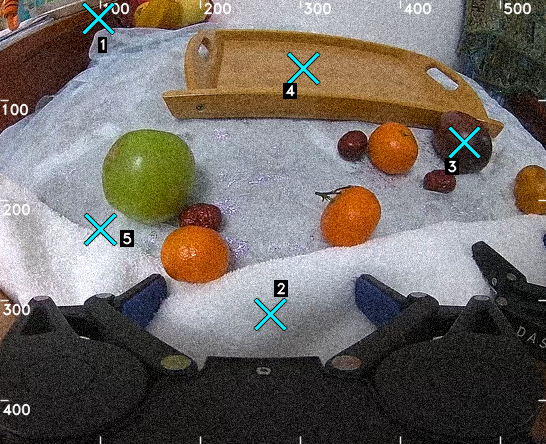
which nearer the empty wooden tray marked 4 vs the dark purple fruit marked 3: the dark purple fruit
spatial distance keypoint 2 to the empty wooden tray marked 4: 303 millimetres
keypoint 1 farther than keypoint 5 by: 222 millimetres
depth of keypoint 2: 130 millimetres
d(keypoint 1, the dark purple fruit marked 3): 637 millimetres
